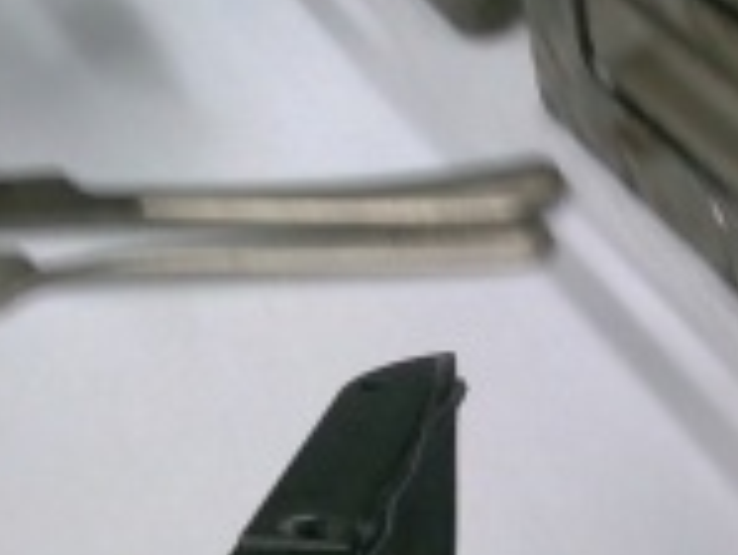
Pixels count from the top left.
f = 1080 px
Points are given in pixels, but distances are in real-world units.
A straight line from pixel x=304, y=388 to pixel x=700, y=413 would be 89 mm long.
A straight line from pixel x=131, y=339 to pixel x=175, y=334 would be 11 mm long.
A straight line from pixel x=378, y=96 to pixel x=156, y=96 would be 68 mm long.
